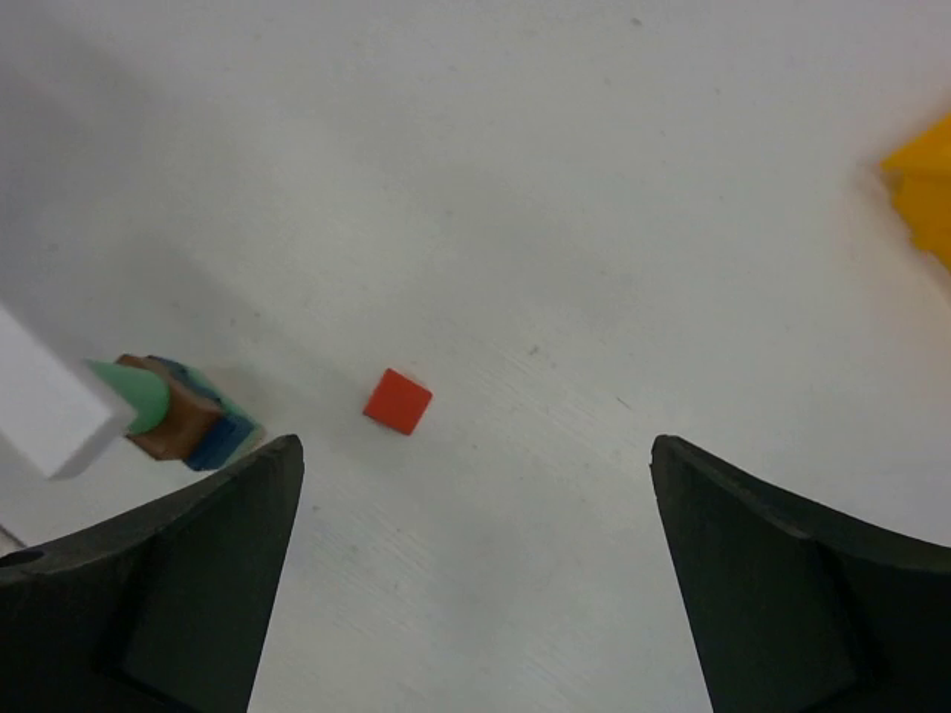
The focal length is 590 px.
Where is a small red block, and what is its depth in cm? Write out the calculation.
Pixel: (397, 404)
Opposite edges: (387, 423), (411, 380)
Size in pixels = sqrt((411 - 387)^2 + (423 - 380)^2) = 49 px
Real size: about 2.8 cm
Distance = focal length * real size / size in pixels = 590 * 2.8 / 49 = 33.7 cm
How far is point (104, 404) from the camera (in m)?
0.20
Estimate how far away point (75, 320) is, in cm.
35.3
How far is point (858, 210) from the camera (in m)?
0.37
